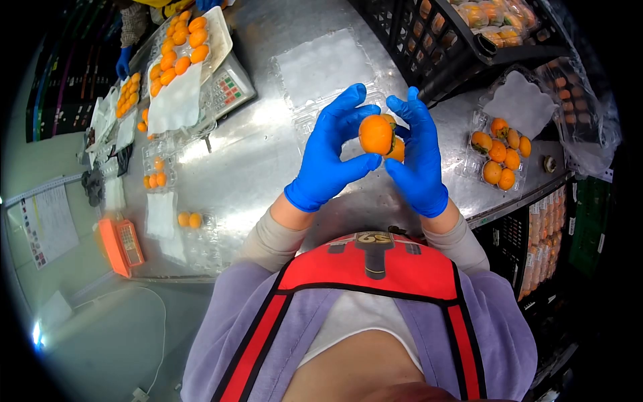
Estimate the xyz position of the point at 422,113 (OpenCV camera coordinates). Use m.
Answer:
(0.117, -0.090, 0.185)

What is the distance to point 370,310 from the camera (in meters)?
0.19

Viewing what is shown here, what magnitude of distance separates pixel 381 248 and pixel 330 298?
10.7 cm

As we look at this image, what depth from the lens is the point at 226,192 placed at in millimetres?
532

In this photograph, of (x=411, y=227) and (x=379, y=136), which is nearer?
(x=379, y=136)

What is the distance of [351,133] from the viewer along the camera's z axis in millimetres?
267

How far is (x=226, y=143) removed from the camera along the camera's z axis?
50.7 centimetres

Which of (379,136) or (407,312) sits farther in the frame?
(379,136)

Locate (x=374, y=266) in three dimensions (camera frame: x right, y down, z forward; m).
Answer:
(0.072, 0.081, 0.225)

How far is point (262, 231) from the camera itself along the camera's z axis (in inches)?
12.01

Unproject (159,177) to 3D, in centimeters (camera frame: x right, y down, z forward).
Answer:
(-50.9, -6.8, 54.4)

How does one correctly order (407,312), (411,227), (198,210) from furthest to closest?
(198,210), (411,227), (407,312)

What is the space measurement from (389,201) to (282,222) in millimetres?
269

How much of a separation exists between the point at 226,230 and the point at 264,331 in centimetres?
43.3

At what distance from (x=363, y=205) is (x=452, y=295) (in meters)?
0.31

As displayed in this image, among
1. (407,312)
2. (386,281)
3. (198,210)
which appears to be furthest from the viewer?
(198,210)

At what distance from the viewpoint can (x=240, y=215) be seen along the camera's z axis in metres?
0.54

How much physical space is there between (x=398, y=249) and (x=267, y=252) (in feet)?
0.64

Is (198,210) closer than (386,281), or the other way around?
(386,281)

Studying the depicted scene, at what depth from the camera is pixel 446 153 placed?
1.270ft

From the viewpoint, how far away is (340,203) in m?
0.47

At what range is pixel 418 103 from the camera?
18.0 centimetres

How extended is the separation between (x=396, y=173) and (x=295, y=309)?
0.19m
